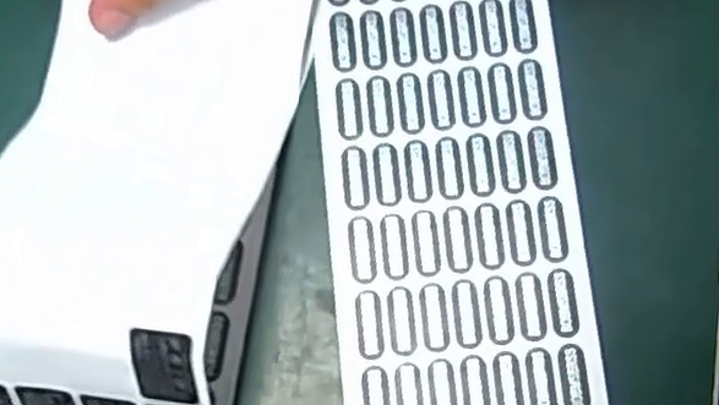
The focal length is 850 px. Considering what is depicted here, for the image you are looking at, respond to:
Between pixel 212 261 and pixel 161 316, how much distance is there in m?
0.03

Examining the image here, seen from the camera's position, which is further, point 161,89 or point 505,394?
point 161,89

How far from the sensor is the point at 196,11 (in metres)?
0.33

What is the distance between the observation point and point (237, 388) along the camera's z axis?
0.30m

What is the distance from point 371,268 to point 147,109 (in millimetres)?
98

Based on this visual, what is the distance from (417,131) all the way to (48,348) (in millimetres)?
143

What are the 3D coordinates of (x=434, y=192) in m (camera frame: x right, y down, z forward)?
(0.027, -0.003, 0.308)

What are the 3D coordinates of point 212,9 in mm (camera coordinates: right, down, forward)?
(-53, -72, 330)

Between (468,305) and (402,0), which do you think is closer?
(468,305)

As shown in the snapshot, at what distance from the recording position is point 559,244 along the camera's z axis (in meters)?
0.30

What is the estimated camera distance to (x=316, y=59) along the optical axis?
32.7 centimetres

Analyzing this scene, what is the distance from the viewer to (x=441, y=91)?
32.0 centimetres

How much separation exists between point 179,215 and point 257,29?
7.9cm

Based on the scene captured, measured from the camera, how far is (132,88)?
0.32 metres

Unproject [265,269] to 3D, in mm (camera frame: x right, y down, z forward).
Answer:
(-33, 24, 310)

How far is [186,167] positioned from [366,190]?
63mm

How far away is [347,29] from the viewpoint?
0.33 metres

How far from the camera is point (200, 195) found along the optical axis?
302 millimetres

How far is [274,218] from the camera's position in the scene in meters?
0.31

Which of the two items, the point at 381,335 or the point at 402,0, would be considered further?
the point at 402,0
